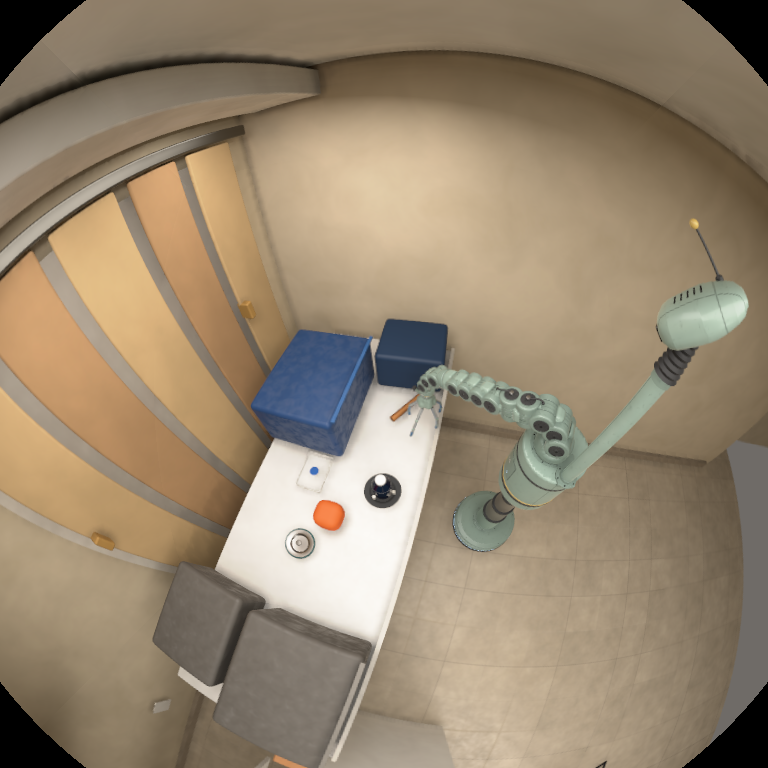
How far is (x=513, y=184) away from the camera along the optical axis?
1006 mm

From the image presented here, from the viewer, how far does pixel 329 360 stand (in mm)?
1459

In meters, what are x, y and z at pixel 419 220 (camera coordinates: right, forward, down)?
(0.176, 1.294, -0.812)

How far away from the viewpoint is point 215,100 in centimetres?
45.1

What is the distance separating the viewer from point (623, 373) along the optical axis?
155.2cm

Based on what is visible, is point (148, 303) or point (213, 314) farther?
point (213, 314)

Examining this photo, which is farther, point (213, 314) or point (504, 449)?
point (504, 449)

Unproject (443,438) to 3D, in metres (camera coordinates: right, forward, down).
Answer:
(0.525, 2.520, 0.481)

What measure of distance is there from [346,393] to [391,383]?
45.3 cm

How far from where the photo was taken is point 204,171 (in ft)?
2.765

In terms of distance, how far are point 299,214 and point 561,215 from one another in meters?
1.367

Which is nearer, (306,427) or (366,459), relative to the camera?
(306,427)

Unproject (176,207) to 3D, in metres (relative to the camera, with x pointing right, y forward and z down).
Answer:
(-0.810, 0.794, -0.689)

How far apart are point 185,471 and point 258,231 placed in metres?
1.386

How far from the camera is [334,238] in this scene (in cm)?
149.7

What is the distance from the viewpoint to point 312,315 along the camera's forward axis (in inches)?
79.91

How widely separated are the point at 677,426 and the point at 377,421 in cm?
269.1

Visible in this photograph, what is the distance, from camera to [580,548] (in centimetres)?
174.4

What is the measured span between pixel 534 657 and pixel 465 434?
6.656ft

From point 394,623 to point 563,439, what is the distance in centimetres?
177.5

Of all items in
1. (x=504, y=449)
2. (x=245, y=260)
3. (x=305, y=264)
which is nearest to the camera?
(x=245, y=260)

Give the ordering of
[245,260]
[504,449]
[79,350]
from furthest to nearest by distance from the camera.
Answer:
[504,449] > [245,260] > [79,350]

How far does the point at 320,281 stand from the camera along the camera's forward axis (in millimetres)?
1769
